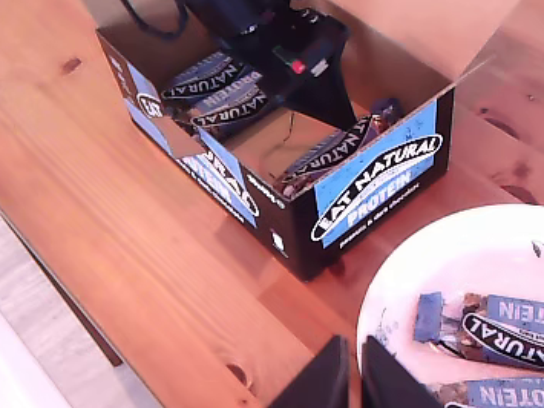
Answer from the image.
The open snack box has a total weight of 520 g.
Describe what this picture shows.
A black robotic gripper reaches into an open box of Eat Natural protein bars on a wooden table, next to a white plate with more bars on it.
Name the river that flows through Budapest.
The Danube flows through Budapest.
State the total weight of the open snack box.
The open snack box weighs 520 g in total.
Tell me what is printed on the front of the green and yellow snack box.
The box is black and blue; it says Eat Natural Protein.
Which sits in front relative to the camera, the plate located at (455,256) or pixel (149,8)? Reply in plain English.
That's the plate located at (455,256).
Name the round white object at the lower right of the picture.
A plate
